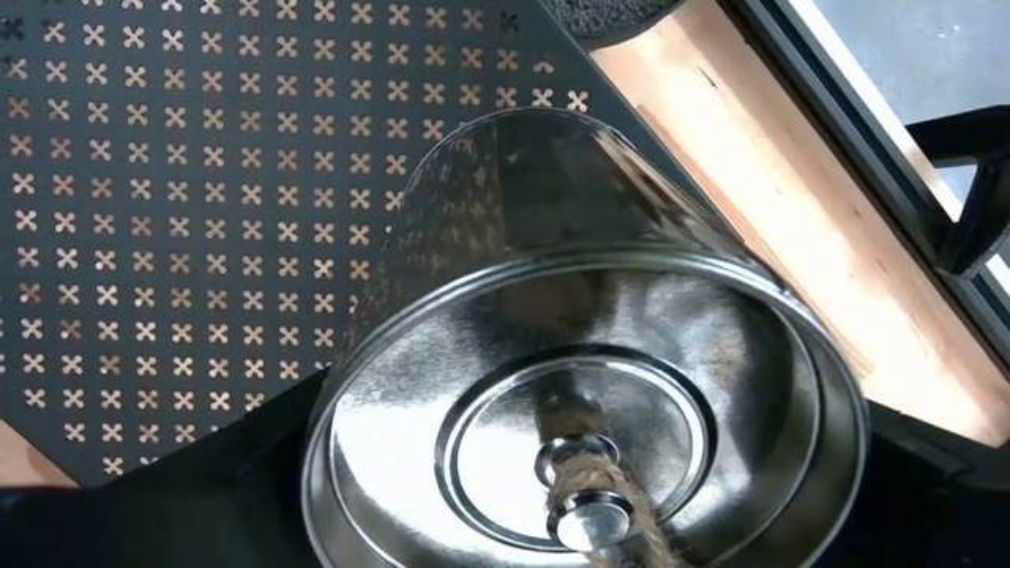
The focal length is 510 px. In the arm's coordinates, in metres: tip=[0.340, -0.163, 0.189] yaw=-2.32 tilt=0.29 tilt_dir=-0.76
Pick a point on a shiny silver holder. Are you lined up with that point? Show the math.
Shiny silver holder: pixel (570, 393)
Spot straight below the gripper: (564, 373)
Error right in the image: about -0.002 m
Error up in the image: about 0.004 m
Image right, in the arm's axes = (cos(yaw), sin(yaw)) = (cos(-2.32), sin(-2.32)) = (-0.681, -0.732)
Image up, in the arm's axes = (-sin(yaw), cos(yaw)) = (0.732, -0.681)
Move = error right * image right + error up * image up = -0.002 * (-0.681, -0.732) + 0.004 * (0.732, -0.681) = (0.004, -0.001) m
Target = tip + move = (0.340, -0.163) + (0.004, -0.001) = (0.344, -0.164) m
Length of the move = sqrt(0.004^2 + (-0.001)^2) = 0.004 m
Lined up (within 0.02 m)? 0.004 < 0.02, so yes
